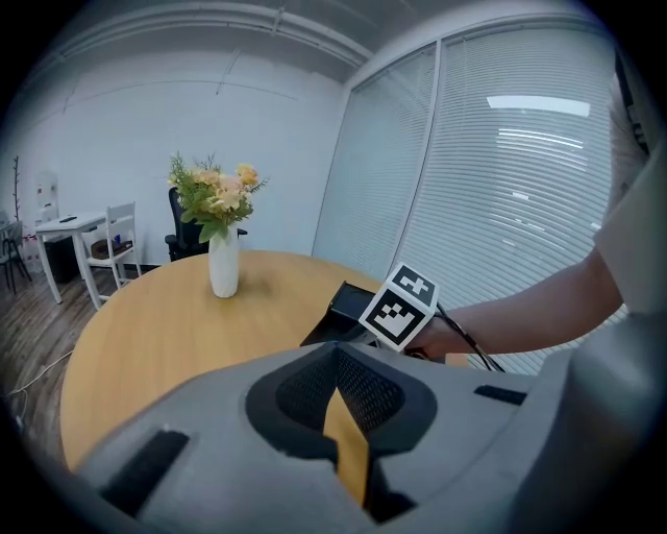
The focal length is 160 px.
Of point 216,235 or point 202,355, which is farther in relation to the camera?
point 216,235

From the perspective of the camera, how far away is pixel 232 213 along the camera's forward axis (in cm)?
28.0

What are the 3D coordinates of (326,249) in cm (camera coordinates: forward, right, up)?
(151.0, -7.3, 16.2)

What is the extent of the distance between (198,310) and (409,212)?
912 mm

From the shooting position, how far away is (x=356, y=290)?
1.463 feet

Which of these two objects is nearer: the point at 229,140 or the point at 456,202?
the point at 456,202

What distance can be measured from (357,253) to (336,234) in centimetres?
36.6

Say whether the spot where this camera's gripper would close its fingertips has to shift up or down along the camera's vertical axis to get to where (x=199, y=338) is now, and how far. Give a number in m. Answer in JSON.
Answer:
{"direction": "down", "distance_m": 0.088}

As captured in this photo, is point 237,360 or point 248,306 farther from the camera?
point 248,306

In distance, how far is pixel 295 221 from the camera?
1.68m

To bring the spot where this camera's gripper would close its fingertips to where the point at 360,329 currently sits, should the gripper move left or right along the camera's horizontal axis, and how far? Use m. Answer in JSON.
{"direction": "right", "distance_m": 0.038}

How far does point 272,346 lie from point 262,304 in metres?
0.14

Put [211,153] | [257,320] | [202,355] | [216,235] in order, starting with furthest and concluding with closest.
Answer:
[211,153] > [257,320] > [216,235] > [202,355]

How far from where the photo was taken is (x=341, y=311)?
0.34m

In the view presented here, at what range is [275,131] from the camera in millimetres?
1285

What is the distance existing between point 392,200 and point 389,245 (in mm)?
264

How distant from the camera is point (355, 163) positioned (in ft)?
3.74

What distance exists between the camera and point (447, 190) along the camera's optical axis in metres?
0.57

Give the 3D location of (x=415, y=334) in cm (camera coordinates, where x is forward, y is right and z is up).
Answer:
(16.6, 9.6, -8.0)

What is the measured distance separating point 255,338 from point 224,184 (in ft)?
1.04

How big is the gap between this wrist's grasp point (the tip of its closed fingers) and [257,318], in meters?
0.30

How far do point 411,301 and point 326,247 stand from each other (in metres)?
1.37

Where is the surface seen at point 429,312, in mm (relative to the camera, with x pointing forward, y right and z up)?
(157, 107, -51)

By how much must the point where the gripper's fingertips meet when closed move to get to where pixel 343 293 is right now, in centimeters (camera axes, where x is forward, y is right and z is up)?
(29.8, 1.6, -1.8)

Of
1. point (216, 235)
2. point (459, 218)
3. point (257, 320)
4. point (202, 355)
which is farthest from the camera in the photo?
point (459, 218)

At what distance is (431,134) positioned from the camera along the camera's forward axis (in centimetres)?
58.7

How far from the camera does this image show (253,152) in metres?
1.30
